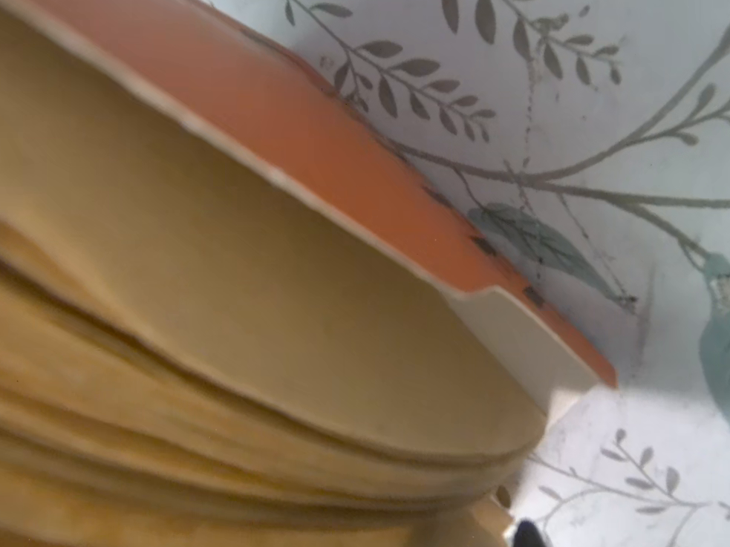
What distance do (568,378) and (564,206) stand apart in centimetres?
3.7

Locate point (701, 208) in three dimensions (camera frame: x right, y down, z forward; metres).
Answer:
(0.073, -0.013, 0.095)

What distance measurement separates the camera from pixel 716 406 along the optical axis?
100mm

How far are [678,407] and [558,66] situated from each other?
0.257 feet

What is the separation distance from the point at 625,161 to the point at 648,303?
1.21 inches

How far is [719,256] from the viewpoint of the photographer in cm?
9.5

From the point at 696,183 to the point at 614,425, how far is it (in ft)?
0.184

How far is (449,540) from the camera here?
0.092 m

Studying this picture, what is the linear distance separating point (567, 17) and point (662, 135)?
0.032 meters

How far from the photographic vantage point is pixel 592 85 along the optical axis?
10.2 centimetres

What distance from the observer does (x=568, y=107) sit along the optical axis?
0.346 ft

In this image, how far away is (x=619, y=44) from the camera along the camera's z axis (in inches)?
3.88

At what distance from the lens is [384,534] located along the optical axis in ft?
0.273

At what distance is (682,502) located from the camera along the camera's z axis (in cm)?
10.6

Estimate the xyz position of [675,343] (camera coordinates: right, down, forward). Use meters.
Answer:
(0.070, 0.015, 0.102)

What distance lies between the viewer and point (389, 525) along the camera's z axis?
0.084m

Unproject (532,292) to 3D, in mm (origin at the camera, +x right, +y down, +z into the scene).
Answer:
(38, 4, 109)
